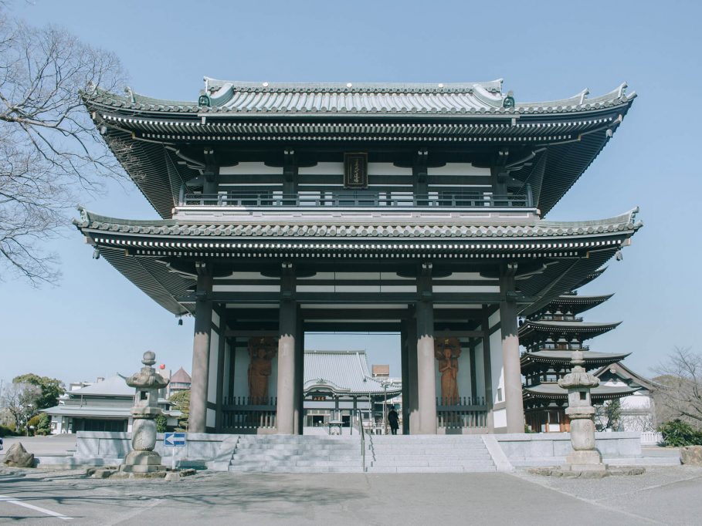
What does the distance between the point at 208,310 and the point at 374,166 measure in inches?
286

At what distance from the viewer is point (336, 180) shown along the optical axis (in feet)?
63.1

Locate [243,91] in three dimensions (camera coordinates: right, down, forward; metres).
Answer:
(-4.46, -7.14, 23.67)

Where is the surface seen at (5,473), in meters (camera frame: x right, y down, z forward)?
(-8.50, 5.20, 13.91)

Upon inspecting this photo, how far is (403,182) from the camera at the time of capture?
1926 cm

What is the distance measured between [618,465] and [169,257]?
13.6 meters

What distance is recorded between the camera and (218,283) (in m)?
17.7

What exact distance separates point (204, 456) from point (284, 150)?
9.69 meters

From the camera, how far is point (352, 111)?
58.5ft

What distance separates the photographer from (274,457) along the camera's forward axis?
1464 centimetres

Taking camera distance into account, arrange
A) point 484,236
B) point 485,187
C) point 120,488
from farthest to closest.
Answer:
point 485,187 > point 484,236 > point 120,488

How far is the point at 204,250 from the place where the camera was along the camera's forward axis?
52.6ft

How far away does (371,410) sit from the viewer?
131 ft

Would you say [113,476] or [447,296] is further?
[447,296]

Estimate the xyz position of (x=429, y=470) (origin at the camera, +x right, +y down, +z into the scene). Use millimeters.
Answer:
(1895, 5061, 13947)

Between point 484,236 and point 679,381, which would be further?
point 679,381

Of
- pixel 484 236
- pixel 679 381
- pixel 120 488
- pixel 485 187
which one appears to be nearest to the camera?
pixel 120 488

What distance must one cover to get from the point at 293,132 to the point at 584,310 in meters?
32.2

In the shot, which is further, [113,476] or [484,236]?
[484,236]

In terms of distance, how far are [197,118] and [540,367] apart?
31894mm

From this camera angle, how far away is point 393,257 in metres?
17.0

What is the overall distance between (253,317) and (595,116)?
42.1 feet

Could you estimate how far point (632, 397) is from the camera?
190 feet
